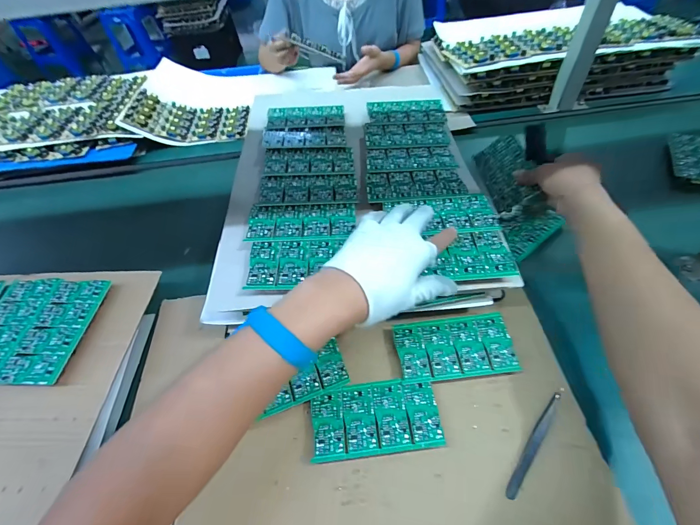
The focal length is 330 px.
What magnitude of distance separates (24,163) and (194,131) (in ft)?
1.191

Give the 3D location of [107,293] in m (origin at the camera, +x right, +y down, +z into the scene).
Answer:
(-0.322, 0.042, 0.453)

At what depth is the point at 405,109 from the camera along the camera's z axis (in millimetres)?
592

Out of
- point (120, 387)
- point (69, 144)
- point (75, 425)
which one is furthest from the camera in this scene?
point (69, 144)

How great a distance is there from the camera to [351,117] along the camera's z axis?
2.053 feet

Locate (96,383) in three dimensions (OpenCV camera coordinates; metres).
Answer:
(-0.291, 0.139, 0.393)

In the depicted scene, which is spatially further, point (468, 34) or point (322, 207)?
point (468, 34)

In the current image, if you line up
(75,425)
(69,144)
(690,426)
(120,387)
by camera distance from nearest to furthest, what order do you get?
(690,426) < (75,425) < (120,387) < (69,144)

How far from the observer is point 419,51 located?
96.0 cm

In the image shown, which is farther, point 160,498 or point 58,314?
point 58,314

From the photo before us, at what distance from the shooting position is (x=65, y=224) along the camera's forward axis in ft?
2.578

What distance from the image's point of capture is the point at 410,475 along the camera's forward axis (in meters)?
0.337

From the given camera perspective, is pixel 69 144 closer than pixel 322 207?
No

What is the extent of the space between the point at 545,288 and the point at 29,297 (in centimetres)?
70.0

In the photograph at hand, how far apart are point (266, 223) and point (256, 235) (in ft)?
0.077

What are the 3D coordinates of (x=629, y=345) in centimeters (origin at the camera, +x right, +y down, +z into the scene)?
(25.7, 7.6, 29.5)

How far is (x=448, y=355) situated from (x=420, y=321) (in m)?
0.055

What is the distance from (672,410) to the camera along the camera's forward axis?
253mm

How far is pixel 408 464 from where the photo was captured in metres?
0.344

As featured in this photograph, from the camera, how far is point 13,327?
0.428m

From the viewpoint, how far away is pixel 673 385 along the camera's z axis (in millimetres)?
257

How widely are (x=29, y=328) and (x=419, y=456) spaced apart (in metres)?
0.488

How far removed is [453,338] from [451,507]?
0.554ft
